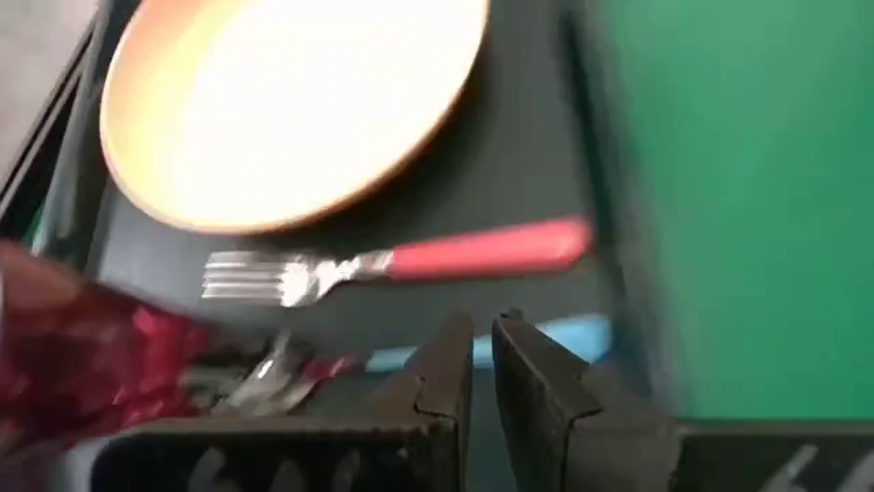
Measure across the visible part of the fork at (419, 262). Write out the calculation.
True span ≈ 23.8 cm
Edges: (202, 284), (588, 246)
Apparent span = √((588 - 202)² + (284 - 246)²) = 388 px
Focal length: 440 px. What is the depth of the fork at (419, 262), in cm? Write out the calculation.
Distance from the camera = focal length · true span / apparent span = 440 · 23.8 / 388 = 27.0 cm
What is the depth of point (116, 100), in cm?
30.3
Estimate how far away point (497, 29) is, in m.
0.314
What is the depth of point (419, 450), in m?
0.034
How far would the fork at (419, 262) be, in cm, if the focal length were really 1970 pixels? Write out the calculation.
Distance from the camera = focal length · true span / apparent span = 1970 · 23.8 / 388 = 120.8 cm
